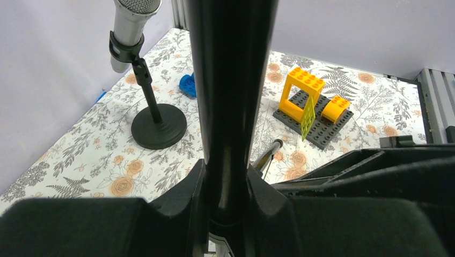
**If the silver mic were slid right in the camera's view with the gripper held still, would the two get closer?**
Yes

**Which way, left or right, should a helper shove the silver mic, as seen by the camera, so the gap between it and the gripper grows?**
Left

